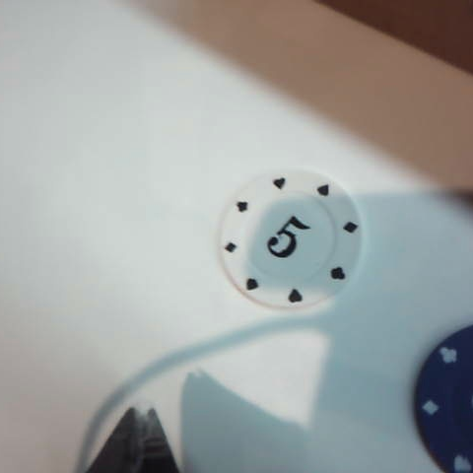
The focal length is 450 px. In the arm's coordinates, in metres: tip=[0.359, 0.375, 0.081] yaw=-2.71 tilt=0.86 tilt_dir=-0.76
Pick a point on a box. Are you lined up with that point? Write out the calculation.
Box: at (374, 80)
Going straight down, the gripper lands at: (201, 393)
Offset right in the image ≈ 0.051 m
Offset up in the image ≈ 0.085 m
Image right, in the arm's axes = (cos(yaw), sin(yaw)) = (cos(-2.71), sin(-2.71)) = (-0.908, -0.418)
Image up, in the arm's axes = (-sin(yaw), cos(yaw)) = (0.418, -0.908)
Move = offset right × image right + offset up × image up = 0.051 × (-0.908, -0.418) + 0.085 × (0.418, -0.908) = (-0.011, -0.098) m
Goal = tip + move = (0.359, 0.375) + (-0.011, -0.098) = (0.348, 0.277) m
Distance to move = √((-0.011)² + (-0.098)²) = 0.099 m
Lined up (within 0.02 m)? 0.099 ≥ 0.02, so no
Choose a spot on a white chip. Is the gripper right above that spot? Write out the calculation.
White chip: at (288, 239)
Going straight down, the gripper lands at: (201, 393)
Offset right in the image ≈ 0.026 m
Offset up in the image ≈ 0.043 m
Image right, in the arm's axes = (cos(yaw), sin(yaw)) = (cos(-2.71), sin(-2.71)) = (-0.908, -0.418)
Image up, in the arm's axes = (-sin(yaw), cos(yaw)) = (0.418, -0.908)
Move = offset right × image right + offset up × image up = 0.026 × (-0.908, -0.418) + 0.043 × (0.418, -0.908) = (-0.006, -0.050) m
Goal = tip + move = (0.359, 0.375) + (-0.006, -0.050) = (0.353, 0.325) m
Distance to move = √((-0.006)² + (-0.050)²) = 0.050 m
Lined up (within 0.02 m)? 0.050 ≥ 0.02, so no
